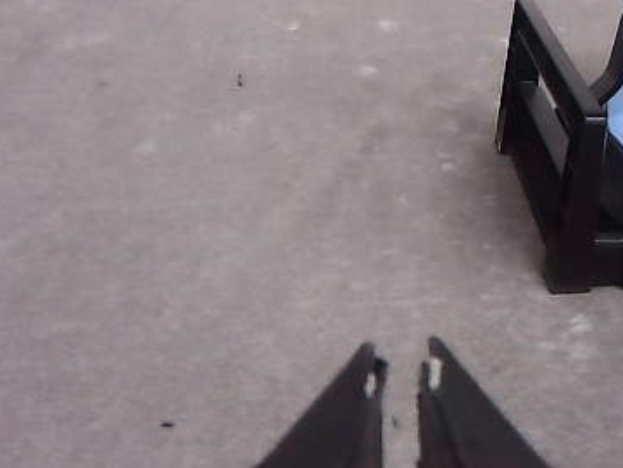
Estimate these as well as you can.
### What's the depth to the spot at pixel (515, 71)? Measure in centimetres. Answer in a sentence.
In camera coordinates, the spot at pixel (515, 71) has a depth of 37.1 cm.

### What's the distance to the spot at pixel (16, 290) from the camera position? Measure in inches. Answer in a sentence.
The camera sees the spot at pixel (16, 290) at a depth of 12.6 in.

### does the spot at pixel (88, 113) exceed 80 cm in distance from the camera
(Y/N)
N

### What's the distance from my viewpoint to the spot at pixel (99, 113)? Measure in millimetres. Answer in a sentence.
In this image, the depth of the spot at pixel (99, 113) is roughly 435 mm.

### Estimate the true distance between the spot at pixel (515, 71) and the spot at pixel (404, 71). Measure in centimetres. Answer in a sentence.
The segment joining the spot at pixel (515, 71) and the spot at pixel (404, 71) has a length of 11.5 cm.

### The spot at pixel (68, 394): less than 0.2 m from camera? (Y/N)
N

